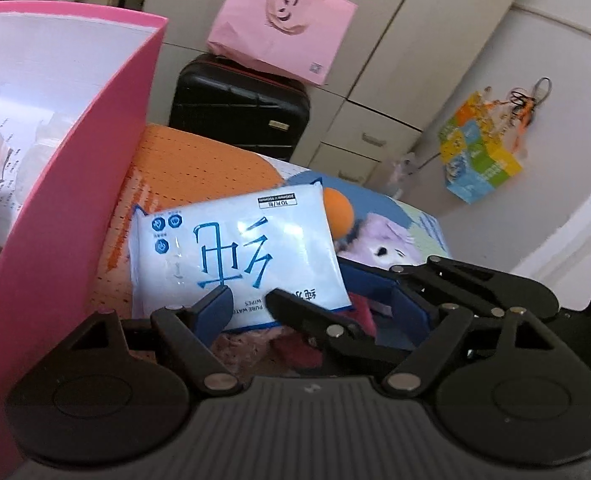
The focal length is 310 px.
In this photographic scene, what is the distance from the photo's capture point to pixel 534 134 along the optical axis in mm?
597

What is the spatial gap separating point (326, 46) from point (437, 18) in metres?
0.406

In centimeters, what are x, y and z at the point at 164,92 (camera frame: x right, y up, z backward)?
(-41.9, 45.5, -84.8)

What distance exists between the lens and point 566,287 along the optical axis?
0.613m

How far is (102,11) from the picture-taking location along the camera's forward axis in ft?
0.507

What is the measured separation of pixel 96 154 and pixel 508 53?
1.111 m

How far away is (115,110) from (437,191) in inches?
39.14

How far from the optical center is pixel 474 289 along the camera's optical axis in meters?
0.152

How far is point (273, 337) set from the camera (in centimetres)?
16.8

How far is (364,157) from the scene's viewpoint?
3.744ft

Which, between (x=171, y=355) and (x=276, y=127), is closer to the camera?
(x=171, y=355)

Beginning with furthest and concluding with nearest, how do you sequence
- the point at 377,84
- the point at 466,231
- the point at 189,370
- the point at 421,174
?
the point at 421,174, the point at 377,84, the point at 466,231, the point at 189,370

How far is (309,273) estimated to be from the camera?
0.166 metres

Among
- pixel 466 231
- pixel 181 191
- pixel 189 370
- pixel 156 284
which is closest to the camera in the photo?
pixel 189 370

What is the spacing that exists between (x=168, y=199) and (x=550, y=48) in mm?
1009

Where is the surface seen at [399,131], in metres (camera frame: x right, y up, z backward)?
(0.379, 0.393, -1.054)

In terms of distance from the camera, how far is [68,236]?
0.335 feet

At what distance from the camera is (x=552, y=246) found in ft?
1.784

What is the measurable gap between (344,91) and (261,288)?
920 mm

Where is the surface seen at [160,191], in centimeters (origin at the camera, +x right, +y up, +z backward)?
(-10.4, 3.6, -22.4)

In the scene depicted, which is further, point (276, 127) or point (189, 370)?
point (276, 127)

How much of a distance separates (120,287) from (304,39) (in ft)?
2.368
